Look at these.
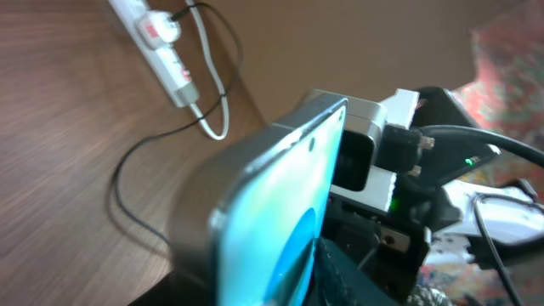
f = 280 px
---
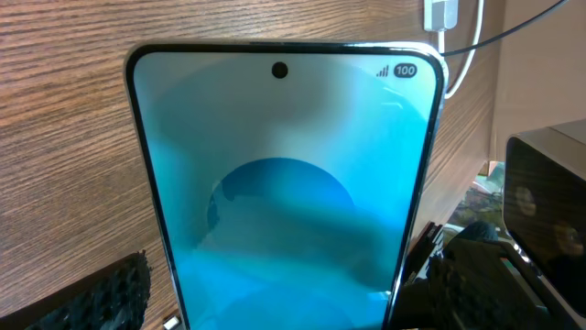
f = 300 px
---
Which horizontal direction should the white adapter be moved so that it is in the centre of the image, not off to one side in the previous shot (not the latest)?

right

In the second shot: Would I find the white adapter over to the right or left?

right

